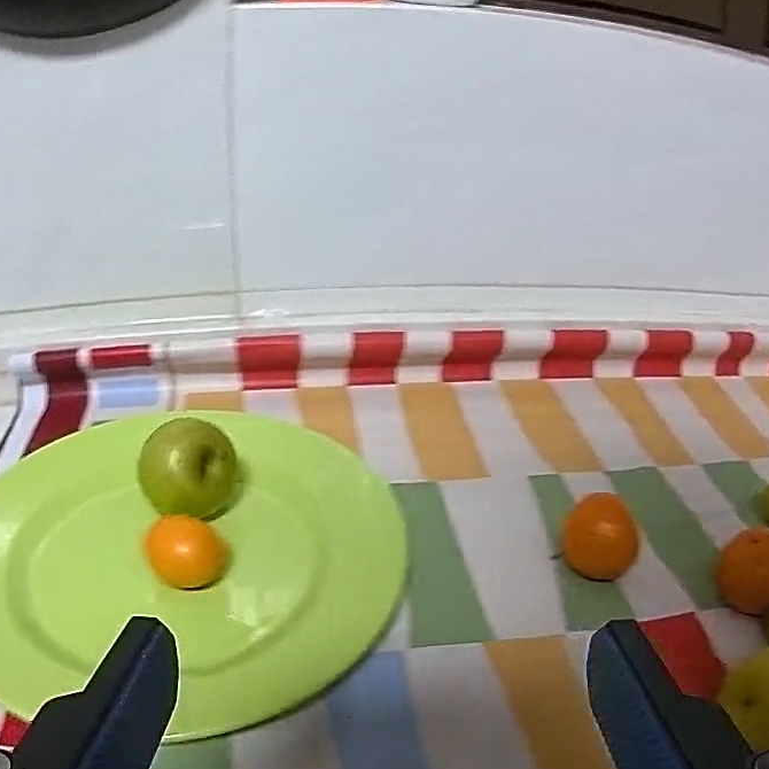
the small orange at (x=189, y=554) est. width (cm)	3.6
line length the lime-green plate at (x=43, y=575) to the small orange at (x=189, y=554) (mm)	81
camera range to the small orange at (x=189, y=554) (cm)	28.9
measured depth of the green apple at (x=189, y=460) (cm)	32.7
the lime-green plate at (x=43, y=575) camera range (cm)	30.1
